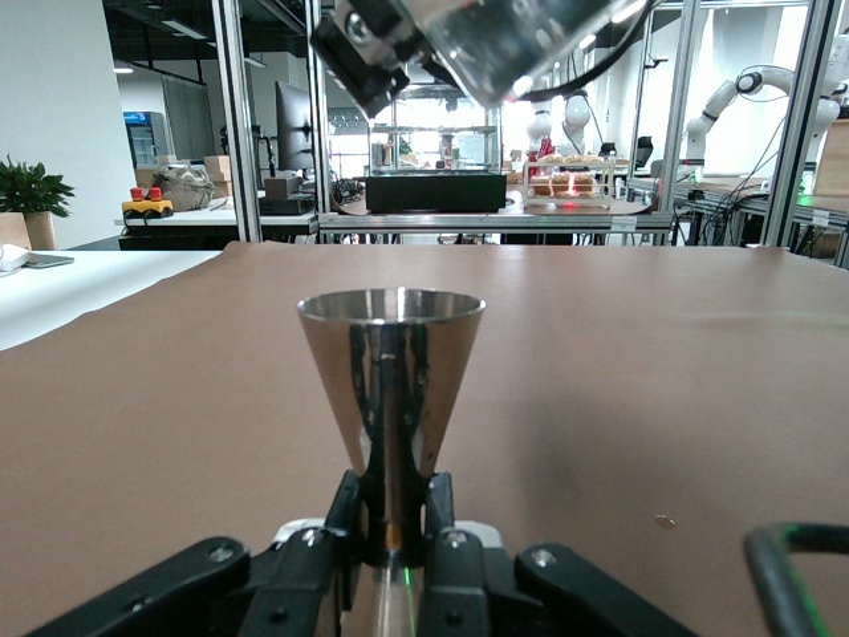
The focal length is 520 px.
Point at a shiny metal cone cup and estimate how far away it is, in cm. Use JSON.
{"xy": [390, 348], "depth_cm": 11.2}
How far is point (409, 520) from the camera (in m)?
0.134
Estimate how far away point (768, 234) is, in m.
1.108
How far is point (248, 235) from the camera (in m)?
1.160
